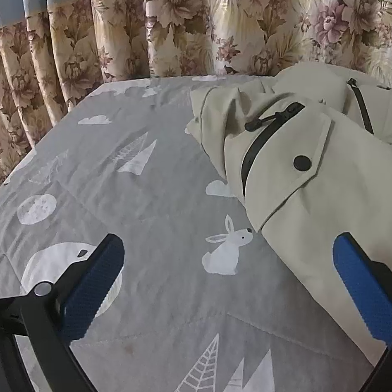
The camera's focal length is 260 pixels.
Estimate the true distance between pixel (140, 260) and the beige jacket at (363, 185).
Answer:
around 20.3 cm
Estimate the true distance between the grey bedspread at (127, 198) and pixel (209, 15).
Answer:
around 51.7 cm
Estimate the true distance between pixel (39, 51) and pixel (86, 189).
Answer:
around 54.2 cm
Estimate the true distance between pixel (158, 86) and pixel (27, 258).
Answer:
around 44.3 cm
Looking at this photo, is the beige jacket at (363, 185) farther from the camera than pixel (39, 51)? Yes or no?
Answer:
no
